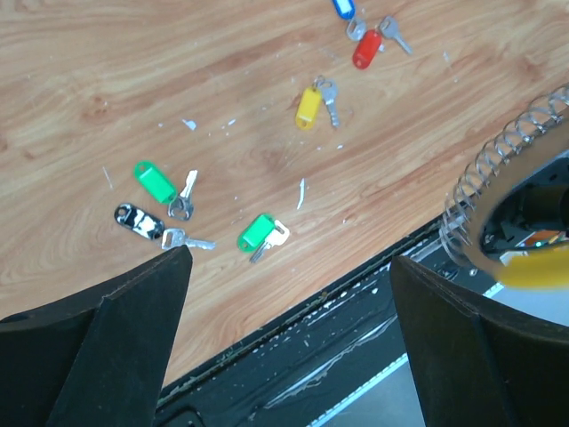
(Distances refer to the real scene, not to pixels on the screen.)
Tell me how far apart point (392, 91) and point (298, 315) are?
289 millimetres

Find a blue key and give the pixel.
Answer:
(342, 7)

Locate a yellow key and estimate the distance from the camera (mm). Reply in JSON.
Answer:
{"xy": [308, 107], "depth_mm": 381}

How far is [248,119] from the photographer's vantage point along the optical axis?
0.366 m

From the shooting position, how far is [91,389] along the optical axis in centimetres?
7.8

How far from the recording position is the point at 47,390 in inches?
2.58

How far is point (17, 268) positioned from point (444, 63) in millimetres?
522

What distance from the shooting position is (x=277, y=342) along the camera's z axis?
15.42 inches

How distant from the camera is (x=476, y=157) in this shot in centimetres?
46.3

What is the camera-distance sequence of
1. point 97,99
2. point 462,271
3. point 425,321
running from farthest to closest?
point 462,271 → point 97,99 → point 425,321

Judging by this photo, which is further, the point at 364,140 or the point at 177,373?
the point at 364,140

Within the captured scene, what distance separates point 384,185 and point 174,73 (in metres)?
0.264

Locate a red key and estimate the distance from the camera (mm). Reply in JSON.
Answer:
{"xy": [365, 49], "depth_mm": 397}

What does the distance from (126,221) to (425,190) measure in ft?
1.145

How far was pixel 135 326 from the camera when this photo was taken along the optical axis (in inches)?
3.93

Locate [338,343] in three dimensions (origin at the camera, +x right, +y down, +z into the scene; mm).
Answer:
(58, 152, 415)

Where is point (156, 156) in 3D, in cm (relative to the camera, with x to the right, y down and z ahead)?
(-13.1, -5.9, 34.0)

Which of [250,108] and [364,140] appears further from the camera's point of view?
[364,140]

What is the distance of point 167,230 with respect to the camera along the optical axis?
0.345 metres

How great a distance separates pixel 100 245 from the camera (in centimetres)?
32.9
